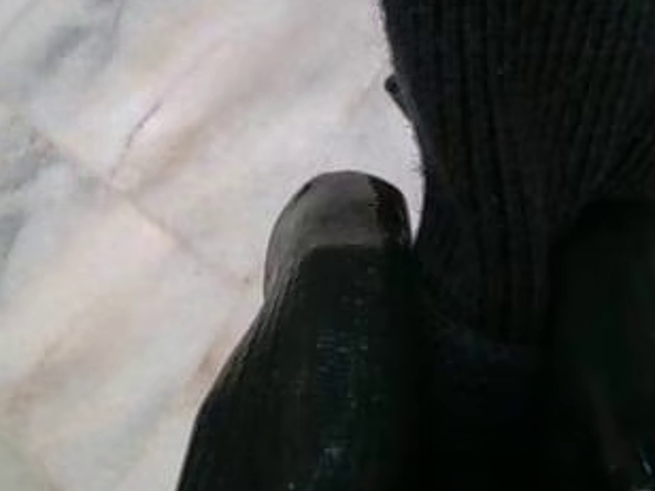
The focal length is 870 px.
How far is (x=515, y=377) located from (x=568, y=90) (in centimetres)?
2.3

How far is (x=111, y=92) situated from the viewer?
89.7cm

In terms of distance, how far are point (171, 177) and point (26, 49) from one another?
241 millimetres

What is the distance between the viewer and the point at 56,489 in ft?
2.846

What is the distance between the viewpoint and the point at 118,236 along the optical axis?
874 mm

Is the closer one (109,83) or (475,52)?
(475,52)

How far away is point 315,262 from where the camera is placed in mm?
70

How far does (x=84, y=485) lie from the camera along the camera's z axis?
857mm

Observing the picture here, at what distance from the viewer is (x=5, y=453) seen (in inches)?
35.14

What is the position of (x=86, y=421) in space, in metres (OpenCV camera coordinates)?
(-0.231, 0.168, 0.864)

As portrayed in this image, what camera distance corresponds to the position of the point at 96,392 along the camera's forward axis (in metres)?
0.862

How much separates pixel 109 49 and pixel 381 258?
0.892 m

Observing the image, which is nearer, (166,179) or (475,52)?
(475,52)

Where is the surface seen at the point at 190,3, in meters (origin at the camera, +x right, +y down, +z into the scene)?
(-0.142, -0.253, 0.878)

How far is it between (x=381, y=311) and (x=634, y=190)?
0.027 metres

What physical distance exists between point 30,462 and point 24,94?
0.380m

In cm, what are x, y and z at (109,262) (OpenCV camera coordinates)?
(-21.6, 1.5, 87.4)

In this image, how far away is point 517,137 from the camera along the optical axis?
6.4 cm

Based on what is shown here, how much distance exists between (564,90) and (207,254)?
30.92 inches

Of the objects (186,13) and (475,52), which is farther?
(186,13)

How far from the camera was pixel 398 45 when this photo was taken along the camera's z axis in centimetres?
6.2
